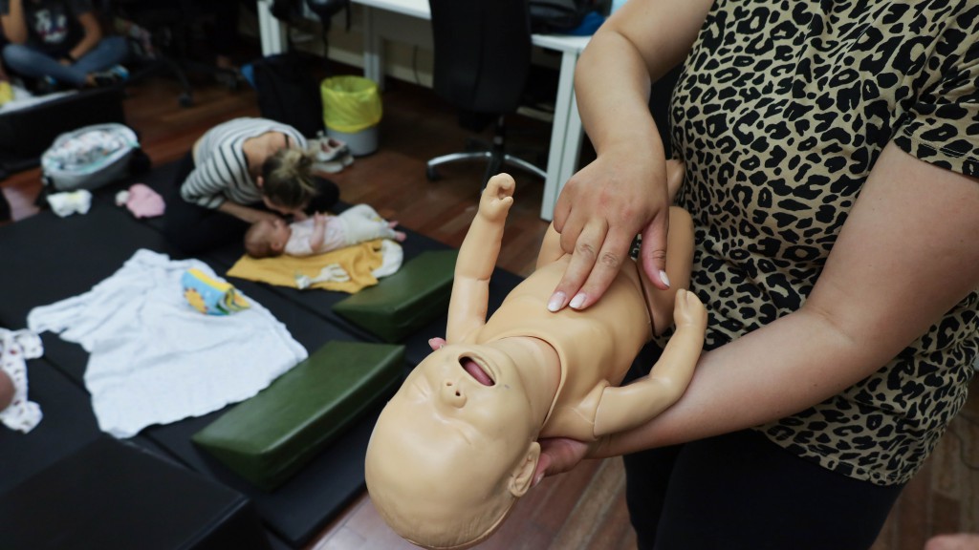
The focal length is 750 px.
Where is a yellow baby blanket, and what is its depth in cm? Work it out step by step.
Pixel: (315, 268)
Edge pixels: (228, 274), (380, 264)
Size in the image = sqrt((380 - 228)**2 + (274 - 264)**2) = 152 px
Real size ~ 49.4 cm
Depth = focal length * real size / size in the image = 750 * 49.4 / 152 = 243.8 cm
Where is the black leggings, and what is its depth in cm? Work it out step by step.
Pixel: (749, 498)
Edge pixels: (625, 488), (888, 510)
Size in the image = sqrt((888 - 625)**2 + (510 - 488)**2) = 264 px
Real size ~ 36.3 cm
Depth = focal length * real size / size in the image = 750 * 36.3 / 264 = 103.1 cm
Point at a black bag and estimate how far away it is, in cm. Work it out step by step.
Pixel: (289, 92)
Edge pixels: (264, 56), (316, 132)
Size in the image = sqrt((316 - 264)**2 + (132 - 56)**2) = 92 px
Real size ~ 38.6 cm
Depth = focal length * real size / size in the image = 750 * 38.6 / 92 = 314.7 cm
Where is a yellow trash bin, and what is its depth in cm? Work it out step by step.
Pixel: (352, 112)
Edge pixels: (340, 76), (365, 154)
Size in the image = sqrt((365 - 340)**2 + (154 - 76)**2) = 82 px
Real size ~ 34.7 cm
Depth = focal length * real size / size in the image = 750 * 34.7 / 82 = 317.4 cm
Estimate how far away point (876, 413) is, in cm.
95.8
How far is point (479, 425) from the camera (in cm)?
91.6
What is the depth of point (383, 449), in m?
0.92
